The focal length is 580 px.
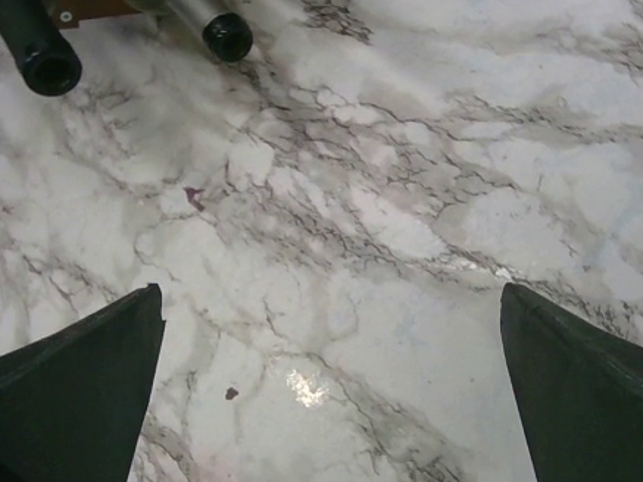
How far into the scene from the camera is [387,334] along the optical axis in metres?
0.345

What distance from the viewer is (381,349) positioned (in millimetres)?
344

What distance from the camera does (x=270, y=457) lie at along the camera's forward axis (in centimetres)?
35.6

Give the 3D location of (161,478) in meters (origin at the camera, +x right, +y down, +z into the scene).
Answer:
(-0.104, 0.155, 0.385)

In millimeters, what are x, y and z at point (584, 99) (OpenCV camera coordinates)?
(156, -84, 330)

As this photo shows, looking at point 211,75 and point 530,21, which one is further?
point 211,75

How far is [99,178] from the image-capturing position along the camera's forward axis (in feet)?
1.587

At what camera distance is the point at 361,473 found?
1.083 ft

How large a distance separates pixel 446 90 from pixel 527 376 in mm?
280

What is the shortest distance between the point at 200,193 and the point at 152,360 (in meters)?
0.301

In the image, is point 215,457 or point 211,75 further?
point 211,75

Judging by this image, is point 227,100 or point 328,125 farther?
point 227,100

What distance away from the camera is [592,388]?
3.51 inches

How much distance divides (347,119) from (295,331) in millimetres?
148

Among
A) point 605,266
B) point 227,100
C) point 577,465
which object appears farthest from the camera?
point 227,100

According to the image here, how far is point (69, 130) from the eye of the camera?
20.32 inches

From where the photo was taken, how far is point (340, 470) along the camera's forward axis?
335mm

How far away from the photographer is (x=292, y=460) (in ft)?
1.147

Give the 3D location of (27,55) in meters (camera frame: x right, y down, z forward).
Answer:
(-0.149, -0.094, 0.295)

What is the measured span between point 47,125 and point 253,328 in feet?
0.984

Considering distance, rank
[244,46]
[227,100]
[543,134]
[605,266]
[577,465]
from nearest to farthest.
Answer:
1. [577,465]
2. [605,266]
3. [543,134]
4. [244,46]
5. [227,100]

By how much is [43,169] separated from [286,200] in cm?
25.2

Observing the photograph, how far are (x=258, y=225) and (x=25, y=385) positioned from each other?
314 millimetres
